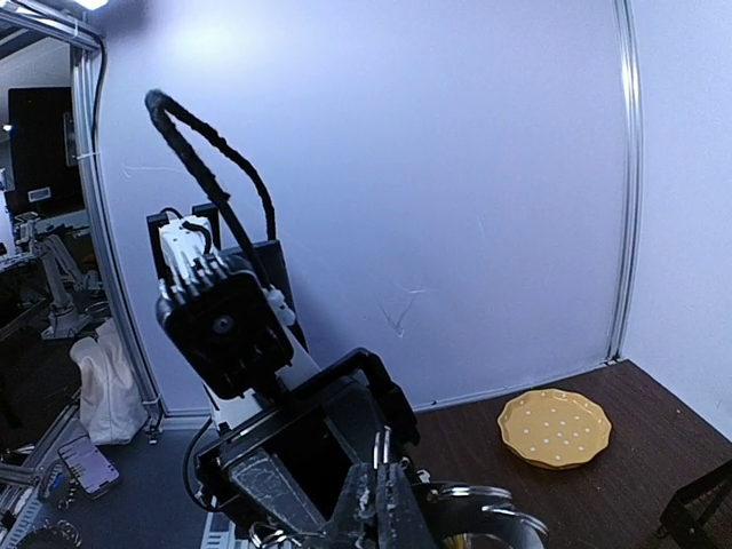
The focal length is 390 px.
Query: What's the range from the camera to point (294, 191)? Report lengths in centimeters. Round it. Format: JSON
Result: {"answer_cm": 61}
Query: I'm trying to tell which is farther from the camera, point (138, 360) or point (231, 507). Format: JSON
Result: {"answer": "point (138, 360)"}
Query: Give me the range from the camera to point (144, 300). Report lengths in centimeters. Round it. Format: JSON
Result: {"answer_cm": 62}
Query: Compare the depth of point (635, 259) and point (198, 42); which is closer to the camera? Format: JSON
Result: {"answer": "point (198, 42)"}
